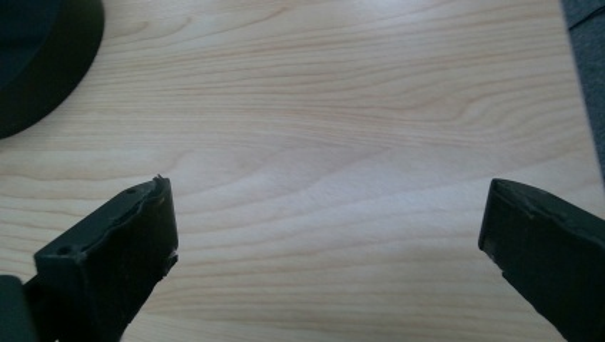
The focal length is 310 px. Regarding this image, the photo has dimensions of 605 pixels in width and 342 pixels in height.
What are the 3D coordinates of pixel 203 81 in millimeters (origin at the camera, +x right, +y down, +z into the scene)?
(-60, -54, 188)

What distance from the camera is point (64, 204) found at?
17.9 centimetres

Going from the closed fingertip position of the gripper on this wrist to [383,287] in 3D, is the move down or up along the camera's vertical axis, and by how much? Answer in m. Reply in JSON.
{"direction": "down", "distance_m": 0.044}

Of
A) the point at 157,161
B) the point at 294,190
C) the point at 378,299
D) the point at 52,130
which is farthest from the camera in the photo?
the point at 52,130

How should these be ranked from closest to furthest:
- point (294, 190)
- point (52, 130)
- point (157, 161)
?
1. point (294, 190)
2. point (157, 161)
3. point (52, 130)

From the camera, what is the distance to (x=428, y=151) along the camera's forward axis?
149mm

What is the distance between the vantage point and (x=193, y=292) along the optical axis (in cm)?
14.9

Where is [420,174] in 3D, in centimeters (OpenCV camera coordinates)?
(5.6, 0.2, 14.7)

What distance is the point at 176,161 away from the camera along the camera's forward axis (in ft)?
0.57

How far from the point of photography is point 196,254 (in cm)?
15.5

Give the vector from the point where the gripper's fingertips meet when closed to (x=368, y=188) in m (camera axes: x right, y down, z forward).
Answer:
(0.023, 0.002, 0.037)

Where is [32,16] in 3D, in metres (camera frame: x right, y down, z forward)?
(-0.204, -0.117, 0.234)

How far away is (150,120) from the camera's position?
0.612ft

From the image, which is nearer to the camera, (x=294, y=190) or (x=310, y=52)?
(x=294, y=190)

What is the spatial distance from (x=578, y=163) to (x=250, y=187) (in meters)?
0.15

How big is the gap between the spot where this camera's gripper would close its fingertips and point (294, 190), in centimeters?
4.5

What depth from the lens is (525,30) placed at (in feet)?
0.52

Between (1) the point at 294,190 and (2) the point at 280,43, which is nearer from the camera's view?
(1) the point at 294,190

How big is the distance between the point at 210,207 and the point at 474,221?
0.414 feet

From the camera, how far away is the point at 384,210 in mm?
145

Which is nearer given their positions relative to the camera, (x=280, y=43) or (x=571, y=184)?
(x=571, y=184)

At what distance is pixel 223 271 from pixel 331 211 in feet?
0.20

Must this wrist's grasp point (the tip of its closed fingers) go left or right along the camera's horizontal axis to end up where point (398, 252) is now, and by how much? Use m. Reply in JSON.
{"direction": "right", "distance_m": 0.034}

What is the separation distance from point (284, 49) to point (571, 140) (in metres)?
0.15

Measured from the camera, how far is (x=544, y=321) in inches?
4.76

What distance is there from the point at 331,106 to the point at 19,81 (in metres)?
0.18
